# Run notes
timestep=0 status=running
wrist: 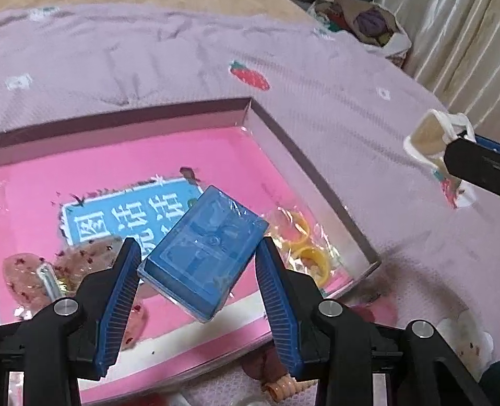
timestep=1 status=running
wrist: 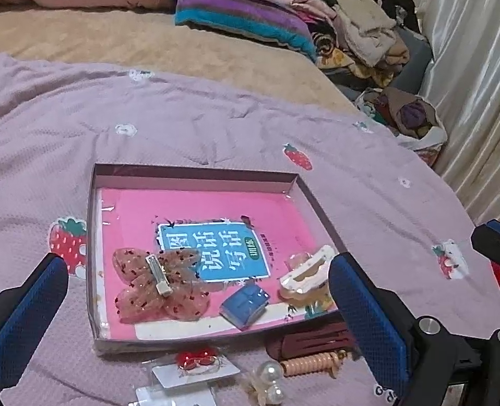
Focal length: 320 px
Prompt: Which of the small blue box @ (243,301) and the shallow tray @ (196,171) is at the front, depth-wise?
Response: the small blue box

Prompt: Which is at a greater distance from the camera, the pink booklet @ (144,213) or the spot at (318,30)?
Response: the spot at (318,30)

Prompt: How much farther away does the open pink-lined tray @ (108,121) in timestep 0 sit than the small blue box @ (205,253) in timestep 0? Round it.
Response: 0.16 m

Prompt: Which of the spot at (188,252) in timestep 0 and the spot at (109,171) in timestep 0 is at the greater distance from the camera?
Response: the spot at (109,171) in timestep 0

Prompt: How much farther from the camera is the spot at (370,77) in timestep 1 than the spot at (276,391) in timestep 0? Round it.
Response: 1.57 m

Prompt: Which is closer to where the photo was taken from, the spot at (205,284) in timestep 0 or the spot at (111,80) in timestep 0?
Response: the spot at (205,284) in timestep 0

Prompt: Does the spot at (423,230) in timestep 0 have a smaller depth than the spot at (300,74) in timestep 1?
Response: yes

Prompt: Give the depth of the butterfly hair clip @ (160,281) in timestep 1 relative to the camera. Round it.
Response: 0.29 m

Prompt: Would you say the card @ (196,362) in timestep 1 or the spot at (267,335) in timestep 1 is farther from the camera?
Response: the spot at (267,335) in timestep 1

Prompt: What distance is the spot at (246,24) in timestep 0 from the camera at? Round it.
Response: 0.57 m

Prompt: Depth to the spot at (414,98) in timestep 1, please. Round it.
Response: 1.63 m

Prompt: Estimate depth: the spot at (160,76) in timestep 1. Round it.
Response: 0.63 m

